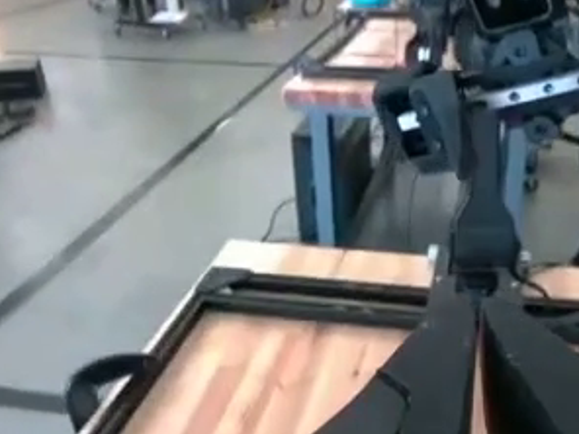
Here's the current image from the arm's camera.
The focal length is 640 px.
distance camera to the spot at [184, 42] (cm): 575
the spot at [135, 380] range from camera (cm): 76
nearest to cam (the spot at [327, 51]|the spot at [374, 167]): spot at [327, 51]
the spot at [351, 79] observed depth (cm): 188
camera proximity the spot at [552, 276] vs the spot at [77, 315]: spot at [552, 276]
